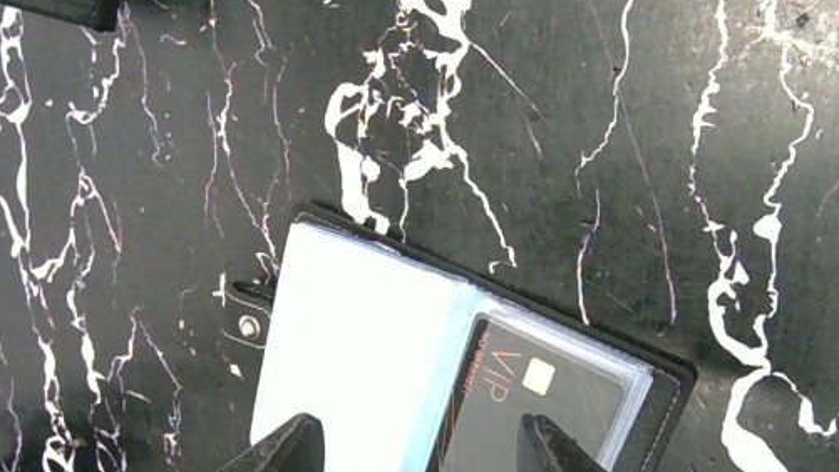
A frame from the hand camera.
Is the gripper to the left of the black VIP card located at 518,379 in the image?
yes

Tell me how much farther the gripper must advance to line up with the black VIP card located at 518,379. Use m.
0.063 metres

